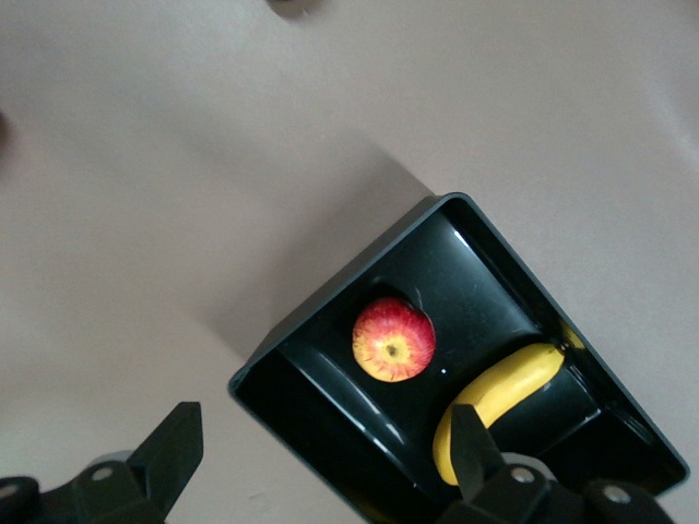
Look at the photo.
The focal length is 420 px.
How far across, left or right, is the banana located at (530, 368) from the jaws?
179 mm to the right.
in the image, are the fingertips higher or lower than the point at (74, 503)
Higher.
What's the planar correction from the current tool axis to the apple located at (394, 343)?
46 mm to the right / 21 mm down.
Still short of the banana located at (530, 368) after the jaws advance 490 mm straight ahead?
No.
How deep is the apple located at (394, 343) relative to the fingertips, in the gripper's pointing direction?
~199 mm.
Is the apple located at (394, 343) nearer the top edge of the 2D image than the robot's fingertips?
Yes.
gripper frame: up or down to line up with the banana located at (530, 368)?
Down.
